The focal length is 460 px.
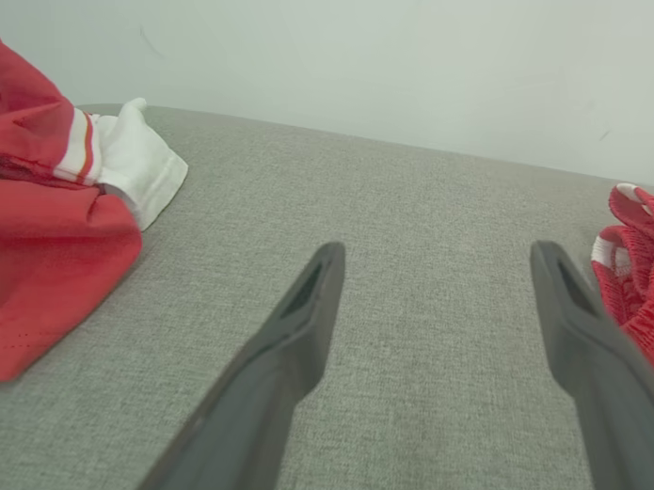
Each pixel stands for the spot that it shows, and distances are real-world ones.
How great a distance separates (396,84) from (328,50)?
92 millimetres

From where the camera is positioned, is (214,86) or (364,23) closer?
(364,23)

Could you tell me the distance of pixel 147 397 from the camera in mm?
202

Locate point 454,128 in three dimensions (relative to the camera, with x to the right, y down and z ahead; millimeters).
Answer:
(169, -156, 580)

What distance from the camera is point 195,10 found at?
575mm

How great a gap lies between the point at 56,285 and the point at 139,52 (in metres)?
0.477

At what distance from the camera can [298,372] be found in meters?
0.085

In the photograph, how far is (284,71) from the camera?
59.0cm

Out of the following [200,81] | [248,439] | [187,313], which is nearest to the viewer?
[248,439]

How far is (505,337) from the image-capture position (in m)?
0.221

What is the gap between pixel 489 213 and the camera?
12.49 inches

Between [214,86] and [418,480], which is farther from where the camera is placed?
[214,86]

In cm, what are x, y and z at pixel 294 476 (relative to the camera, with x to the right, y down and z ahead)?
(-1.2, 8.8, 17.5)

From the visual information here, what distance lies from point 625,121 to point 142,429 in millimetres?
614

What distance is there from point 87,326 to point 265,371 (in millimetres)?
184

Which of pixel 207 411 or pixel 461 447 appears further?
pixel 461 447

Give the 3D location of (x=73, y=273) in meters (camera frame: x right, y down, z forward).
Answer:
(-0.114, 0.013, 0.234)

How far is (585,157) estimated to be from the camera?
55.8cm

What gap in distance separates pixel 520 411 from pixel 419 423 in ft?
0.154

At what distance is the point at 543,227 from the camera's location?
11.99 inches

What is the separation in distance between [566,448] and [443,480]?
0.056m

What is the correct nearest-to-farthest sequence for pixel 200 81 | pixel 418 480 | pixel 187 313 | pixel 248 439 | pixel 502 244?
pixel 248 439
pixel 418 480
pixel 187 313
pixel 502 244
pixel 200 81

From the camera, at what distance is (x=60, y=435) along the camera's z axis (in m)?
0.191
